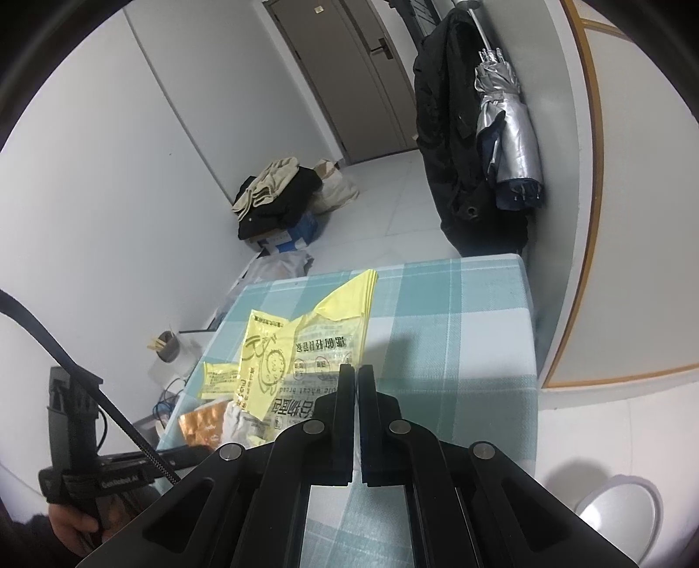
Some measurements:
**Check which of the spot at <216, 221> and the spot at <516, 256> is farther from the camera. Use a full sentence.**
Of the spot at <216, 221> and the spot at <516, 256>, the one farther from the camera is the spot at <216, 221>.

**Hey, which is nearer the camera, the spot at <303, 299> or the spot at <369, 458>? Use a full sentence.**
Of the spot at <303, 299> and the spot at <369, 458>, the camera is closer to the spot at <369, 458>.

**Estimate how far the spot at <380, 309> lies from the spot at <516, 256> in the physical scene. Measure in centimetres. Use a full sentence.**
The real-world distance between the spot at <516, 256> and the spot at <380, 309> is approximately 17.1 cm.

